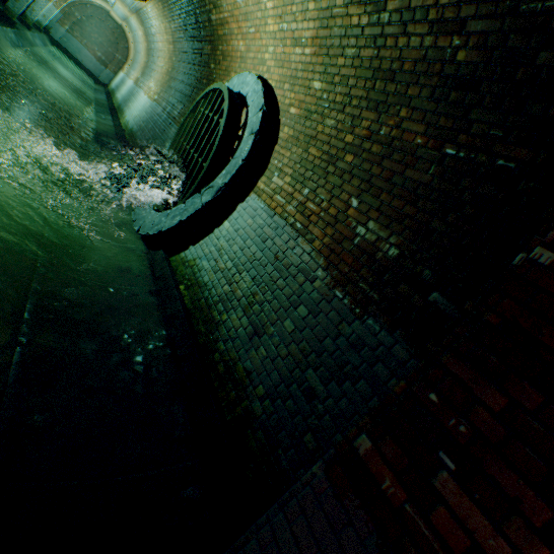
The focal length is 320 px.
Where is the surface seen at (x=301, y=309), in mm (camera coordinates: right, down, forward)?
(240, 302, 3036)

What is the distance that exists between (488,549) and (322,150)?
3.68 m

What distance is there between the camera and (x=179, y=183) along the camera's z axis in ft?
19.3

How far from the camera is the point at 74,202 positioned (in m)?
5.69

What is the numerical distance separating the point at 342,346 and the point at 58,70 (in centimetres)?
2258

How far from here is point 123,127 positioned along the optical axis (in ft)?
43.6

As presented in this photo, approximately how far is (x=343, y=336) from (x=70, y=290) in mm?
3072

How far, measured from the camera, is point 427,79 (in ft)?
8.75

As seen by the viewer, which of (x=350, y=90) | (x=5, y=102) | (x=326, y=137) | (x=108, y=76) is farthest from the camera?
(x=108, y=76)

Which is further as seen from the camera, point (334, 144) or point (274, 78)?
point (274, 78)

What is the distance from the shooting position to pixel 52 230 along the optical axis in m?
4.49

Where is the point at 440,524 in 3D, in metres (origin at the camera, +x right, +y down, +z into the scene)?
(0.62, 0.93, 1.22)

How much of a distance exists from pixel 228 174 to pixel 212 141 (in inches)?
34.3

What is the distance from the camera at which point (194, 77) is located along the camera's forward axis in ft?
29.8

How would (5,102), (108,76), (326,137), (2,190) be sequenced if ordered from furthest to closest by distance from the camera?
(108,76) → (5,102) → (2,190) → (326,137)

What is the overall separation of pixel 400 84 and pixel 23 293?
166 inches

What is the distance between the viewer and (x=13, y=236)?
401 centimetres

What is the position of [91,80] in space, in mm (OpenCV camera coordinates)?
(-14550, -15559, 25988)

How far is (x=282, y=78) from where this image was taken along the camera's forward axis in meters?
4.85

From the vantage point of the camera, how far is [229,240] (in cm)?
437

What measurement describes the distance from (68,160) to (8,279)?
15.9ft

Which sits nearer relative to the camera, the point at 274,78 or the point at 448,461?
the point at 448,461

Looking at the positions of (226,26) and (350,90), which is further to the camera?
(226,26)
